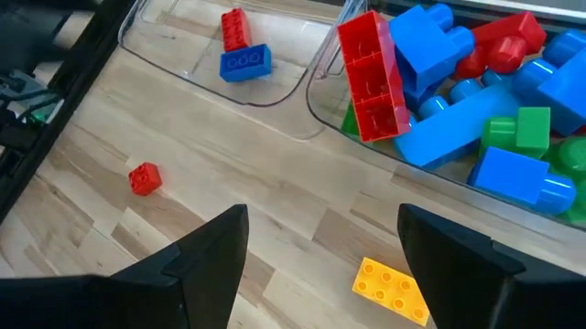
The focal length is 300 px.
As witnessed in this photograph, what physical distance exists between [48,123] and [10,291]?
587 mm

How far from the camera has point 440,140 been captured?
259mm

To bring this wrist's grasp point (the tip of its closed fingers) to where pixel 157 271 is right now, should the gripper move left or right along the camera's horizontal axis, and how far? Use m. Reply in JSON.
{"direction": "left", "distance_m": 0.039}

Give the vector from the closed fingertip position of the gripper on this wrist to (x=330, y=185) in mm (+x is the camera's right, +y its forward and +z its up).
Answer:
(24, 210, -4)

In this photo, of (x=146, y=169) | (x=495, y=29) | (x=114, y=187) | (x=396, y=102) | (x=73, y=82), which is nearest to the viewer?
(x=396, y=102)

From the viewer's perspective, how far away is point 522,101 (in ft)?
0.793

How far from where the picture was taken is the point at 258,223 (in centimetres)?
33.4

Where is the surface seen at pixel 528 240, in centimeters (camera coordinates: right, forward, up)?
(19.5, 25.0, -6.4)

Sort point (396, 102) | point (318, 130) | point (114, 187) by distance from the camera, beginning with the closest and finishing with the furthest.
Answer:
point (396, 102) < point (318, 130) < point (114, 187)

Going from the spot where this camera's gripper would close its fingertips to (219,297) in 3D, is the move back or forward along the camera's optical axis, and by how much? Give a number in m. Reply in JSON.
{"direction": "back", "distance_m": 0.031}

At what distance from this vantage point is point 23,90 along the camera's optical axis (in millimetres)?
523

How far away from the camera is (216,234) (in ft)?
0.260

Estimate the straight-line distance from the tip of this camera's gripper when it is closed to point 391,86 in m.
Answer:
0.149

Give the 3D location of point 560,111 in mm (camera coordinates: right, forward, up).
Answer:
(190, 214, 39)

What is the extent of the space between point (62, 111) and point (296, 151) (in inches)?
16.52

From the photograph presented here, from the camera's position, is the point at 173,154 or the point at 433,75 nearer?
the point at 433,75

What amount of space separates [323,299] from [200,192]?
19.4 cm

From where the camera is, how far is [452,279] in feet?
0.247

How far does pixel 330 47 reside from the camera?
243 mm

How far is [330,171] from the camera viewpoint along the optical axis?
32.5cm

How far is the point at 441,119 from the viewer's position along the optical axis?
0.866 ft

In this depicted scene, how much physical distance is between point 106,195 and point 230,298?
41.9cm

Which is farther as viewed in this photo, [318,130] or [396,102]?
[318,130]

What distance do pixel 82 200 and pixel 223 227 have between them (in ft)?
1.506

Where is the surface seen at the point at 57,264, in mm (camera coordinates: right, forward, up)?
(-338, 413, -139)

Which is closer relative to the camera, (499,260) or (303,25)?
(499,260)

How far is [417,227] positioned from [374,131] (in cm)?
15.3
